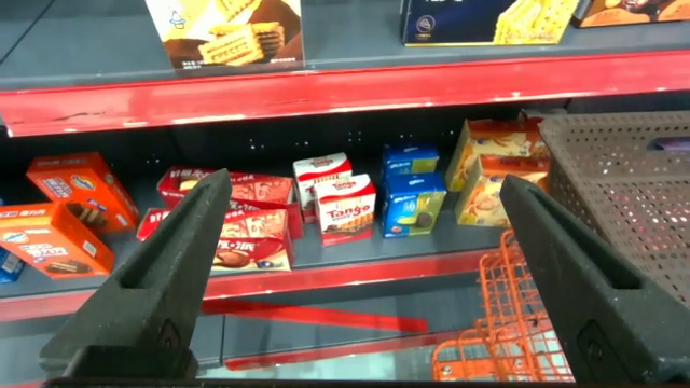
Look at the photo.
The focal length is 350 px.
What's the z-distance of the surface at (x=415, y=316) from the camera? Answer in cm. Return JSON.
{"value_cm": 96.0}
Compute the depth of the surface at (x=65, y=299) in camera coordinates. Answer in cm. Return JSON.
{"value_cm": 60.7}
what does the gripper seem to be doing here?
picking or stocking snack boxes
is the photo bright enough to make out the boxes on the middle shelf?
yes, bright enough
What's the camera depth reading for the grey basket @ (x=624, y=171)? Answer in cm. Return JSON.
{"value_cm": 43.3}
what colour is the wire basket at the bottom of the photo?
the wire basket is orange.
